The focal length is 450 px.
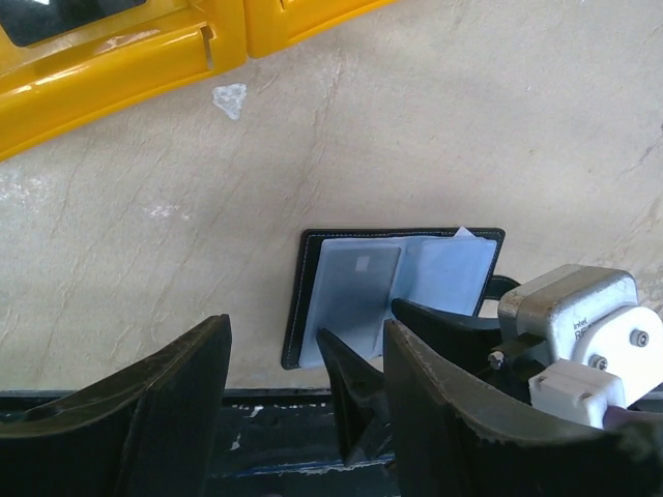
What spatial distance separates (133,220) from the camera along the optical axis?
0.731 feet

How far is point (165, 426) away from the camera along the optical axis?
0.284ft

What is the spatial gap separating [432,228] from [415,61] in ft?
0.355

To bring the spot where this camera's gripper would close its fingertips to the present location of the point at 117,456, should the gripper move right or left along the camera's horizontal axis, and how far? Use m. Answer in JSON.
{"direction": "left", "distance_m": 0.024}

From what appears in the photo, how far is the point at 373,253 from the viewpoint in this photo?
0.922 ft

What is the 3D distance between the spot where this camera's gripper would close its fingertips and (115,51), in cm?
11.4

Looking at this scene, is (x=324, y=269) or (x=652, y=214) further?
(x=652, y=214)

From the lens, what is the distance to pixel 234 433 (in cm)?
30.7

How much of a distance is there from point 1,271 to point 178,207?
87 mm

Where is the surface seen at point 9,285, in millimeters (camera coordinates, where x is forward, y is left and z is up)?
(213, 156, -18)

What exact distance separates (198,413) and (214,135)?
150 mm

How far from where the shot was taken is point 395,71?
24.5 cm

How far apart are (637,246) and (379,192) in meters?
0.290

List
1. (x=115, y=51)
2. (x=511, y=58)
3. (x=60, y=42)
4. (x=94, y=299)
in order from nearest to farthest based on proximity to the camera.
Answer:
(x=115, y=51) < (x=60, y=42) < (x=94, y=299) < (x=511, y=58)

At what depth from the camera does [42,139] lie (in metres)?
0.164

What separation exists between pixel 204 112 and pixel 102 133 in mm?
47

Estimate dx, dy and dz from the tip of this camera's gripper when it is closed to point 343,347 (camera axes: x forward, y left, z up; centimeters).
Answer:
(11.3, -1.6, -3.2)

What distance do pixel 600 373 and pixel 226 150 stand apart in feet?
0.609

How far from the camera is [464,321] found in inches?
9.98

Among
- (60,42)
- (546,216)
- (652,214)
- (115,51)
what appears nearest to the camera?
(115,51)

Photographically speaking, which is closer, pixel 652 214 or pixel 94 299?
pixel 94 299

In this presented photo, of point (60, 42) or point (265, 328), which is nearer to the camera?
point (60, 42)

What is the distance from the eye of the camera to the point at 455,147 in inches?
11.09

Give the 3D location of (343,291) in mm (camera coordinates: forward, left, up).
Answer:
(284, -7, -27)

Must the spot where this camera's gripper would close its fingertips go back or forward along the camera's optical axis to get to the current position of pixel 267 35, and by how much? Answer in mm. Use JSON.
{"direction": "forward", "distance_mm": 23}

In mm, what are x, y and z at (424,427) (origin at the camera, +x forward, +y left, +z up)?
(87, -18, -35)

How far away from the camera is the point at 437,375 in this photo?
94 mm
